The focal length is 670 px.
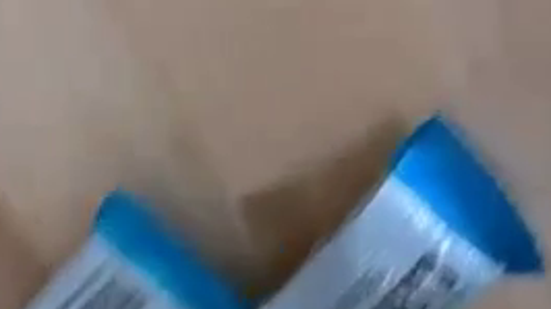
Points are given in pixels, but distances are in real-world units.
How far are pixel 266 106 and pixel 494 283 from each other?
56 mm

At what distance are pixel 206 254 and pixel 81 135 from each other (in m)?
0.03

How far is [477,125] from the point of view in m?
0.12

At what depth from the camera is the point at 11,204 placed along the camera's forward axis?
0.15 m

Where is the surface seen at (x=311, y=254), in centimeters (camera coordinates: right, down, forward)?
(0.7, 1.9, 12.6)

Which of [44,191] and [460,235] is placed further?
[44,191]

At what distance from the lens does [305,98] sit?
4.84 inches

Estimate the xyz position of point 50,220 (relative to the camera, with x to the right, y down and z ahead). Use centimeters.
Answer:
(-4.4, 1.4, 14.5)

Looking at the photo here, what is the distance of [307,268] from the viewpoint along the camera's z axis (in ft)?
0.40

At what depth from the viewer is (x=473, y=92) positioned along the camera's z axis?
11.5cm

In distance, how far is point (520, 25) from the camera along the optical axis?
0.358 feet

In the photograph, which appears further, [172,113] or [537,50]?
[172,113]

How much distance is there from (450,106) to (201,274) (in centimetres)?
5.9

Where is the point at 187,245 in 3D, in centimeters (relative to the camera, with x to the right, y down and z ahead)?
(-1.7, 1.8, 14.0)

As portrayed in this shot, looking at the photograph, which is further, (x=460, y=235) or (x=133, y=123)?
(x=133, y=123)

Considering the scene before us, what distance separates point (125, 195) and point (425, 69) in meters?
0.06

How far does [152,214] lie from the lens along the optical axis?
0.14 m

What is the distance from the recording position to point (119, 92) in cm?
13.1

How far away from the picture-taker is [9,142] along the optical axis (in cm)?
14.0
